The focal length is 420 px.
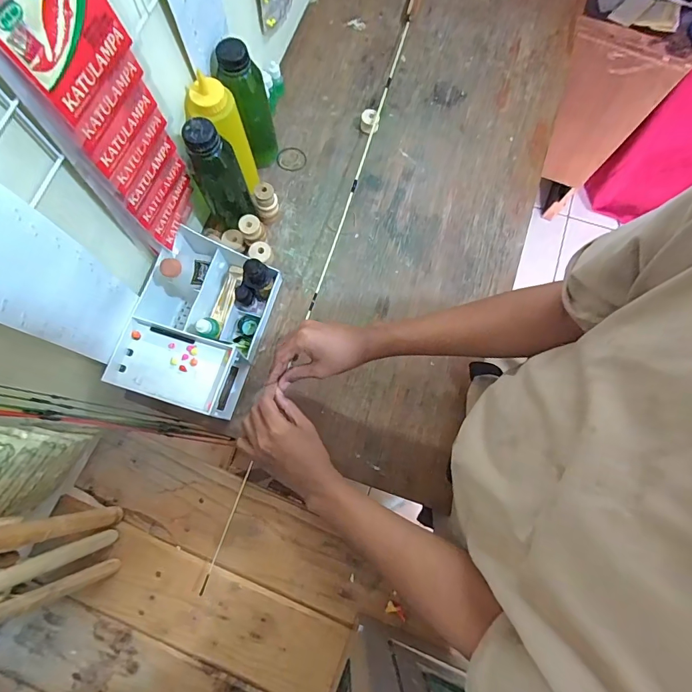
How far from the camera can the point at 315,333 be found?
488 millimetres

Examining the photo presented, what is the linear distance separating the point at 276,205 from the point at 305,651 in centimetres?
59.0

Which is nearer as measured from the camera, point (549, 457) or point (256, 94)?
point (549, 457)

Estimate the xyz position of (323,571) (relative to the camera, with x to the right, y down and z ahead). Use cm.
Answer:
(-2.6, 25.7, 47.9)

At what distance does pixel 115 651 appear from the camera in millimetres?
457

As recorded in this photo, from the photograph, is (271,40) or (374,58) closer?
(271,40)

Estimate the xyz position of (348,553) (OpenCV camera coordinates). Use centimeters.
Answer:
(0.3, 23.9, 48.2)

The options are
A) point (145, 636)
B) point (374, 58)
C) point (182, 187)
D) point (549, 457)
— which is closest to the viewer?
point (549, 457)

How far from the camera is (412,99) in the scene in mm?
746

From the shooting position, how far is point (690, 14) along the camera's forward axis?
855mm

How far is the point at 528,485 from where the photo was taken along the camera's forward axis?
31.1cm

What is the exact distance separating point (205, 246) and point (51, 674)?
54.7cm

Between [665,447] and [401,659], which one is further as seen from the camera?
[401,659]

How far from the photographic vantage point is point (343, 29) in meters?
0.783

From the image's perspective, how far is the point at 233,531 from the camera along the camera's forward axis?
48.8 cm

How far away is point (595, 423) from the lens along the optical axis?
258 mm

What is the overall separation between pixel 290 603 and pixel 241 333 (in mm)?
357

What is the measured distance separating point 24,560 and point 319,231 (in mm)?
543

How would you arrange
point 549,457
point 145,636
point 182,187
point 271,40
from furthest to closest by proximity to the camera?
point 271,40, point 182,187, point 145,636, point 549,457

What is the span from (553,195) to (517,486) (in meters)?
1.390

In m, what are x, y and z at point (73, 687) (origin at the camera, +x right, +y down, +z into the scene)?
(-0.291, 0.365, 0.448)

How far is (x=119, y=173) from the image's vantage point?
0.420 metres

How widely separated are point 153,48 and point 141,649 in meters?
0.664
